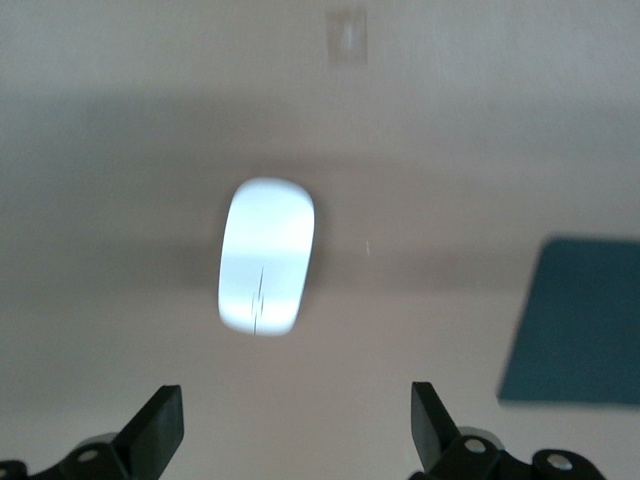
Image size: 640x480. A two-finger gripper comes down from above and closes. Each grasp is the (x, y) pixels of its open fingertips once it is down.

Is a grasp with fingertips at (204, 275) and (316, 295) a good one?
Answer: Yes

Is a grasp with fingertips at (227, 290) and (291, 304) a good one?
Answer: No

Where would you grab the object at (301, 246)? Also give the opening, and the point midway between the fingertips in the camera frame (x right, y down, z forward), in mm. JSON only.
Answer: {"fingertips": [[208, 245], [322, 267]], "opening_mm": 81, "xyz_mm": [-40, 9, 276]}

